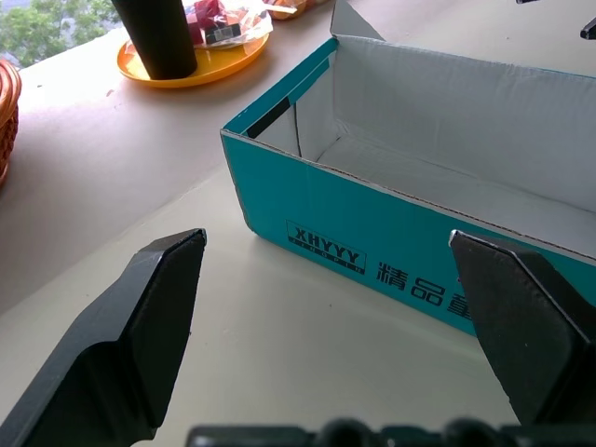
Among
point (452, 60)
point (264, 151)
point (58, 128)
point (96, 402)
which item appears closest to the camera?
point (96, 402)

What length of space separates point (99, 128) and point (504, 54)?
464mm

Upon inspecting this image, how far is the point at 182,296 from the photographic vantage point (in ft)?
0.276

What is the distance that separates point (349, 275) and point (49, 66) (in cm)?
53.0

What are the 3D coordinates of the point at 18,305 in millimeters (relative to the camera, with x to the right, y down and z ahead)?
(-189, 55, 243)

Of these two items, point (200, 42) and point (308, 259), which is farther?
point (200, 42)

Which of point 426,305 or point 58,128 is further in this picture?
point 58,128

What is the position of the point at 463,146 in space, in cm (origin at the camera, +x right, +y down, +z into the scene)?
(12.5, -6.0, 27.6)

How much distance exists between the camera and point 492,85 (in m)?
0.237

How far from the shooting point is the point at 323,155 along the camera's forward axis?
1.050 ft

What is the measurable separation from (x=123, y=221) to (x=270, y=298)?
0.472 ft

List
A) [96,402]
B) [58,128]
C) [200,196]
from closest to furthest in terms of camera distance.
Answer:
[96,402] < [200,196] < [58,128]

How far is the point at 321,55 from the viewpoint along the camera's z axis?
0.865 ft

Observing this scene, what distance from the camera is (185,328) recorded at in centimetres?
8.6

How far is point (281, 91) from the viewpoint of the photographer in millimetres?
237

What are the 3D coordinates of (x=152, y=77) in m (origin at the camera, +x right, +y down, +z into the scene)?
(-0.173, -0.175, 0.430)

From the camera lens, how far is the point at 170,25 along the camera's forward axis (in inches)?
15.20

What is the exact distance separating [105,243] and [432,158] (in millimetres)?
265

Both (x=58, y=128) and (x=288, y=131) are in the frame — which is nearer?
(x=288, y=131)

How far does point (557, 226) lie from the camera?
24.8cm

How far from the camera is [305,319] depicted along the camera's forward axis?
0.727 feet

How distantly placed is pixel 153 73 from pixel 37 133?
14.0 centimetres

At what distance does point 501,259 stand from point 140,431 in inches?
3.25
